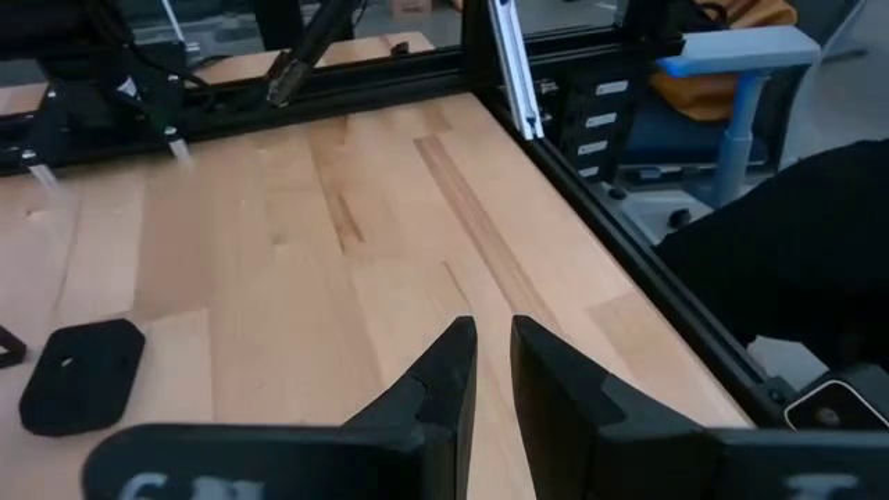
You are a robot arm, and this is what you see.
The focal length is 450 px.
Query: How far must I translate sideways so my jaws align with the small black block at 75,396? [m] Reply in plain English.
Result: For the fingers to line up with the small black block at 75,396, the hand should shift 0.21 metres left.
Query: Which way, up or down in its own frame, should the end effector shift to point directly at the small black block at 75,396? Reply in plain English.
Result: For pointing at the small black block at 75,396, the required vertical shift in the gripper's own frame is down.
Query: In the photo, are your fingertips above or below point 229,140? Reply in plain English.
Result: In the photo, the fingertips are below point 229,140.
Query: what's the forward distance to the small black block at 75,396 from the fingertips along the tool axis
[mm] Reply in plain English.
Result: Only counting the approach direction, the small black block at 75,396 is forward of the fingertip plane by 98 millimetres.
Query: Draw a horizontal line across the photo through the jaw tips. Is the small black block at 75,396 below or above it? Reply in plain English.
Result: The small black block at 75,396 appears below the jaw tips in the photo.
